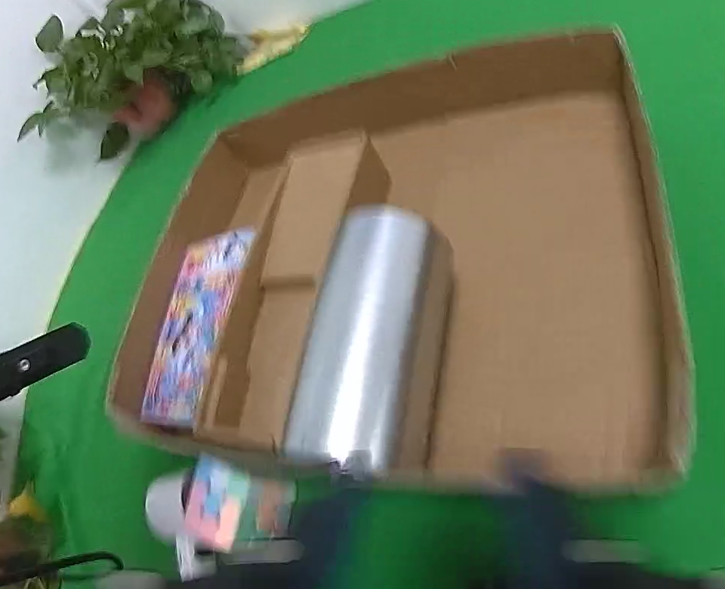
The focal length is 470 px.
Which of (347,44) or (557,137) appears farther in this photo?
(347,44)

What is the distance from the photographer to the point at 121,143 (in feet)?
2.729

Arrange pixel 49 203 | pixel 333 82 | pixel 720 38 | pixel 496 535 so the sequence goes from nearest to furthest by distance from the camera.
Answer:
pixel 496 535
pixel 720 38
pixel 333 82
pixel 49 203

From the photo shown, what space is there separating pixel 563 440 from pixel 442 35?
431 millimetres

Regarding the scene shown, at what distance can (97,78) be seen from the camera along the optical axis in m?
0.669

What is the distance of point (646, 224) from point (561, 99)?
5.48 inches

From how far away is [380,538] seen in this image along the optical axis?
0.225 m

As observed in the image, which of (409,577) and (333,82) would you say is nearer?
(409,577)

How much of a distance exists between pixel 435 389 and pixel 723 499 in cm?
16.1

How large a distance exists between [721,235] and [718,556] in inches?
6.82

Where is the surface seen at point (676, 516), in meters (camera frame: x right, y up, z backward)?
(0.136, -0.097, -0.154)

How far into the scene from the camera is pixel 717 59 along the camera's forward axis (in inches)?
10.35

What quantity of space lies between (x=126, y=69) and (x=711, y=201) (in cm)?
87.1

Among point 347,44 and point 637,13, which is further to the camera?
point 347,44

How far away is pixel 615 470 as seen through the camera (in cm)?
18.1

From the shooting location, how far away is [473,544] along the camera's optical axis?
0.656 feet

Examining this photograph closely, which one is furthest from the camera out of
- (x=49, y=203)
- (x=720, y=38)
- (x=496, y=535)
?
(x=49, y=203)

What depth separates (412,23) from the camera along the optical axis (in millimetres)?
496

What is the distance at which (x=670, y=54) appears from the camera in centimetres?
28.9

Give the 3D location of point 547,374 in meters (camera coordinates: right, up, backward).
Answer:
(0.094, -0.040, -0.221)

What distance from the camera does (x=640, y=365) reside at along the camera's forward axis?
0.651 feet

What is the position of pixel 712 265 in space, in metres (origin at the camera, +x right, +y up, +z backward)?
(0.187, 0.021, -0.200)

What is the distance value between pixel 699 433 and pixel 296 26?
79.7cm
